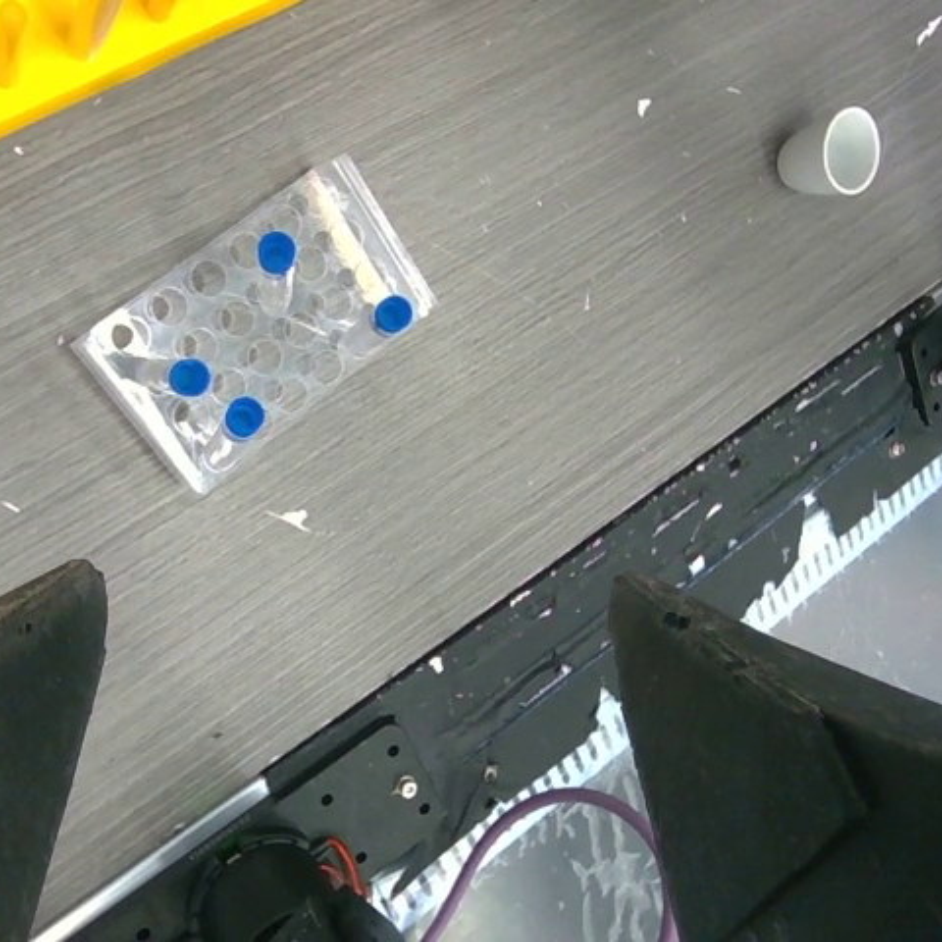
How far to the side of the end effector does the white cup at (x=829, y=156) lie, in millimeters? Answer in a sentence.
The horizontal offset in the image from the tool tip to the white cup at (x=829, y=156) is 250 millimeters to the right.

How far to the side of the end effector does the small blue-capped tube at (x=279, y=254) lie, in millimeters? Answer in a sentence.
The horizontal offset in the image from the tool tip to the small blue-capped tube at (x=279, y=254) is 28 millimeters to the left.

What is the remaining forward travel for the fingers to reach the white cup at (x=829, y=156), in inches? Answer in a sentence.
The fingertips would come level with the white cup at (x=829, y=156) after a forward move of 13.4 inches.

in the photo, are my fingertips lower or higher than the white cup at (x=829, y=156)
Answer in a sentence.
The fingertips are lower in the photo.

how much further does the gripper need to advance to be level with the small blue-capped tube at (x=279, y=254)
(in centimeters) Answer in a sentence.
Projected onto the approach axis, the distance from the fingertips to the small blue-capped tube at (x=279, y=254) comes to 16.2 centimeters.

